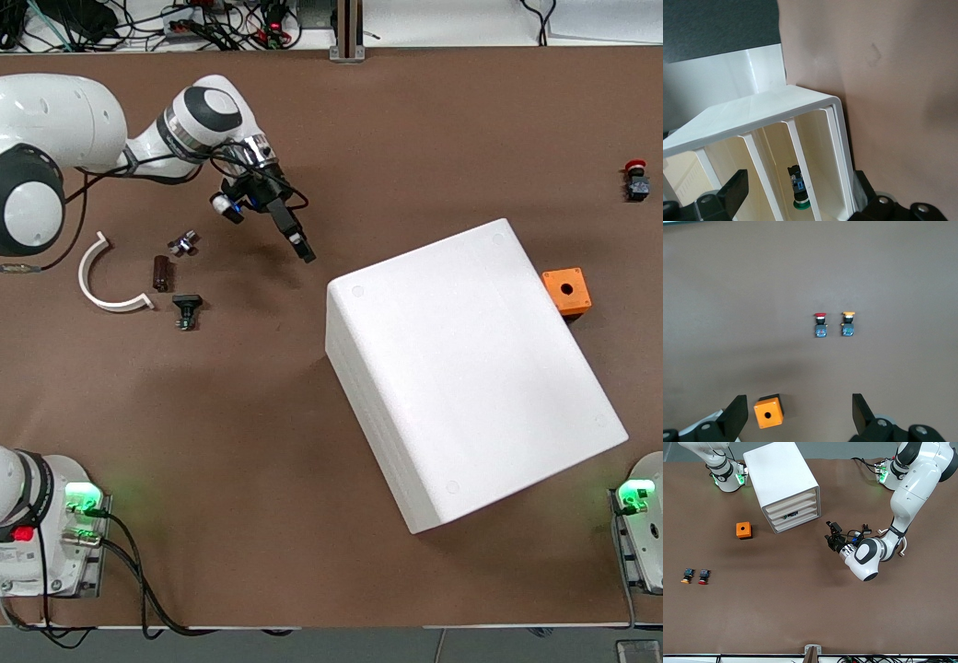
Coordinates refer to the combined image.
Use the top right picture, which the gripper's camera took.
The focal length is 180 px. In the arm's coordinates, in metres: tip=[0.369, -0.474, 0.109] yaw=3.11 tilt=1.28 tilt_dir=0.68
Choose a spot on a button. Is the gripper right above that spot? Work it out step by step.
Button: pixel (798, 193)
Spot straight below the gripper: (900, 140)
Error right in the image ≈ -0.065 m
Error up in the image ≈ -0.186 m
Image right, in the arm's axes = (cos(yaw), sin(yaw)) = (cos(3.11), sin(3.11)) = (-1.000, 0.032)
Image up, in the arm's axes = (-sin(yaw), cos(yaw)) = (-0.032, -1.000)
Move = error right × image right + error up × image up = -0.065 × (-1.000, 0.032) + (-0.186) × (-0.032, -1.000) = (0.071, 0.184) m
Target = tip + move = (0.369, -0.474) + (0.071, 0.184) = (0.440, -0.290) m
Length of the move = √(0.071² + 0.184²) = 0.197 m
Lined up (within 0.02 m)? 0.197 ≥ 0.02, so no
